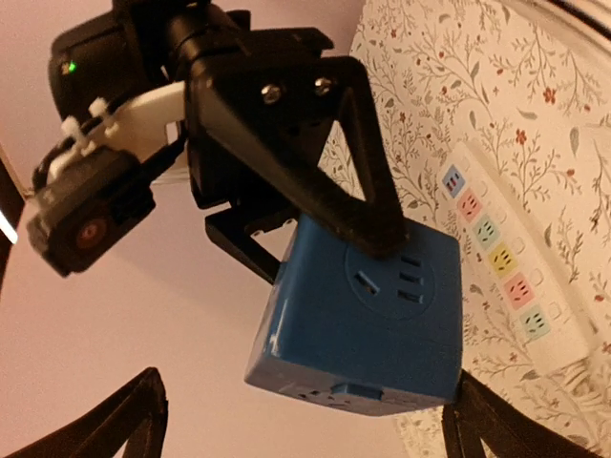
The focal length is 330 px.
If a sonar at the camera pinged, whose echo would come back last, the power strip at pixel (548, 314) or the blue plug at pixel (359, 336)? Return JSON. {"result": "the power strip"}
Pushing the power strip at pixel (548, 314) in a straight line until it touches the blue plug at pixel (359, 336): which way does the power strip at pixel (548, 314) travel in the camera's view, right or left? Return JSON. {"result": "left"}
From the camera's view, is the claim 'the blue plug at pixel (359, 336) is not right of the power strip at pixel (548, 314)' mistaken? Return JSON. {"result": "no"}
A helper must lay a rope straight from the camera to one object. Which requires the longest rope, the blue plug at pixel (359, 336) or the power strip at pixel (548, 314)? Return JSON. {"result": "the power strip"}
